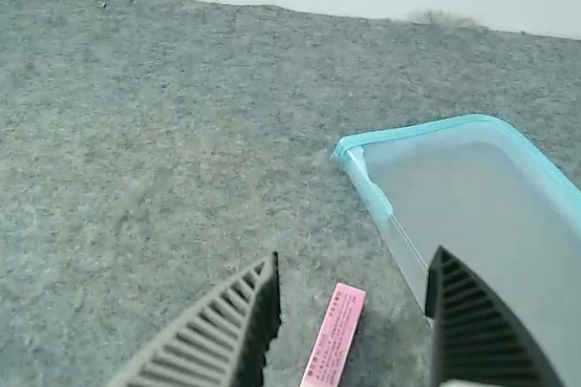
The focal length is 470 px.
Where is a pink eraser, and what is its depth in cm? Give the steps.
Pixel: (331, 346)
Edge pixels: (316, 343), (348, 354)
Apparent size = √((348 - 316)² + (354 - 343)²) = 34 px
Physical size ≈ 1.5 cm
Depth = focal length · physical size / apparent size = 470 · 1.5 / 34 = 20.7 cm
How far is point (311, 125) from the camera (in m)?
0.306
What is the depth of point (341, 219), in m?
0.264
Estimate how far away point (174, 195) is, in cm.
27.2
